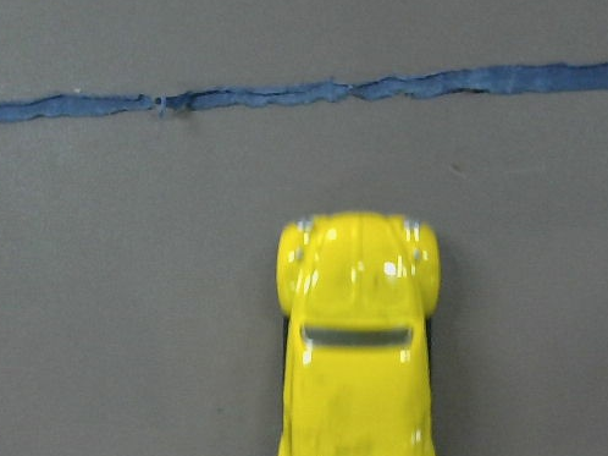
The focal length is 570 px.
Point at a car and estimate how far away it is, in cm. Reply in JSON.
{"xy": [358, 273], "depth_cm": 15.6}
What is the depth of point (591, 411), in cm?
17.8
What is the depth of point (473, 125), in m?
0.184
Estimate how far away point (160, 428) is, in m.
0.188
